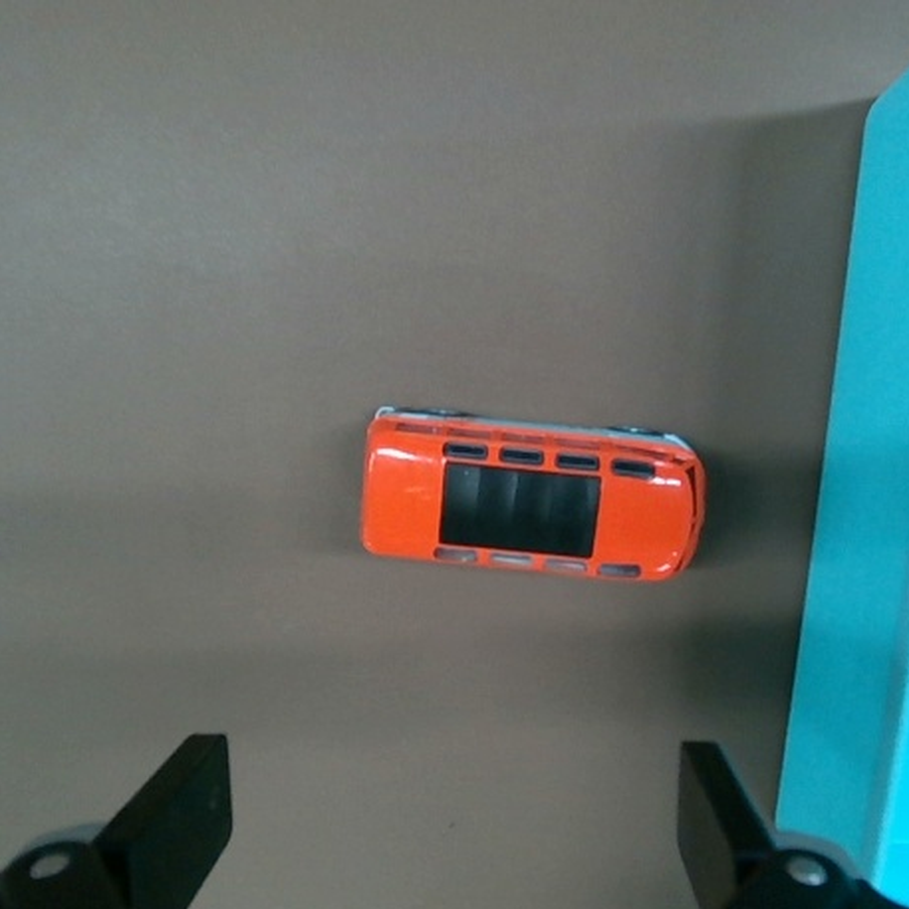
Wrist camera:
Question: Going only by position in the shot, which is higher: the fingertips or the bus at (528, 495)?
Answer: the bus at (528, 495)

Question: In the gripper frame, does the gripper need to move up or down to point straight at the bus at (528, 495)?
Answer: up

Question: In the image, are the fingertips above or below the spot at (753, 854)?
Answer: above

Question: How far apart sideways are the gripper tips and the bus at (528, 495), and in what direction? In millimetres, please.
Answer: 18 millimetres to the right

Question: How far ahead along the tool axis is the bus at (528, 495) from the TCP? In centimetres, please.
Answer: 9.1 centimetres

